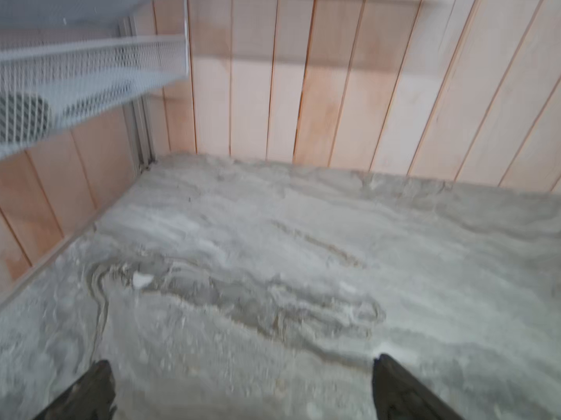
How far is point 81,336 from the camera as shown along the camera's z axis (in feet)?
0.601

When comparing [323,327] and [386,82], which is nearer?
[323,327]

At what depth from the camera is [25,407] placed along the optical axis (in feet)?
0.468

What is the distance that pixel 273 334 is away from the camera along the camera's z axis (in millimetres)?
210

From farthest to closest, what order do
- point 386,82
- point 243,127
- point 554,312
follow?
point 243,127 > point 386,82 > point 554,312

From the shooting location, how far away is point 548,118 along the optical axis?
0.439 metres

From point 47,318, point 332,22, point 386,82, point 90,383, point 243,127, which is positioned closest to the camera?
point 90,383

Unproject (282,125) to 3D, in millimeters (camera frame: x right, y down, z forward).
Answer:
(-2, -136, 462)

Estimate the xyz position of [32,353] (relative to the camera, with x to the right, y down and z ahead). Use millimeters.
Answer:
(-185, 100, 168)

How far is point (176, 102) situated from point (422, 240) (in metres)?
0.430

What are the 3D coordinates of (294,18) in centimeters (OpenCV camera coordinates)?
(1.7, -26.0, 39.7)

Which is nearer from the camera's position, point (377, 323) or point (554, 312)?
point (377, 323)

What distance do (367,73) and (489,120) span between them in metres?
0.191

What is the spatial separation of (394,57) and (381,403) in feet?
1.433

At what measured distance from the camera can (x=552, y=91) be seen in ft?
1.394

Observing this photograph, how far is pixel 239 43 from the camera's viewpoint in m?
0.414

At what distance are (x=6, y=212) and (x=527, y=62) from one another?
0.662 meters

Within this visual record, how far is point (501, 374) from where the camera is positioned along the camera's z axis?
21.5 centimetres

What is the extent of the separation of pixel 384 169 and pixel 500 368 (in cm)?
31.9

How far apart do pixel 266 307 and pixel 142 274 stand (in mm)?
123

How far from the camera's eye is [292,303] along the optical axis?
23.8cm

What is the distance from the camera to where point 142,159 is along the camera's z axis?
1.431 ft

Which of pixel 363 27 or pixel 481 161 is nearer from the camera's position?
pixel 363 27
